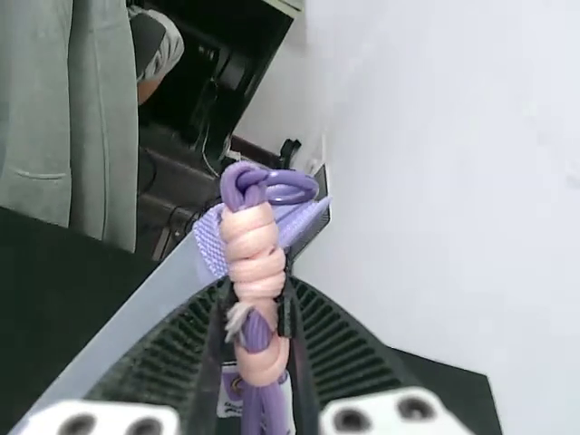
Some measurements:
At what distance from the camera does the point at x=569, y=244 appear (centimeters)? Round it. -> 43 centimeters
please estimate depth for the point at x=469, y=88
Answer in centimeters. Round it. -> 66 centimeters
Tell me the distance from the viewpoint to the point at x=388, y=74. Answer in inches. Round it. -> 37 inches
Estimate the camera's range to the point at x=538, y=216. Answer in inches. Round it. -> 19 inches
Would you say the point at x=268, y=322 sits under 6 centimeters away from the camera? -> no
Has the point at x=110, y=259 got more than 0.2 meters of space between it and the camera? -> yes
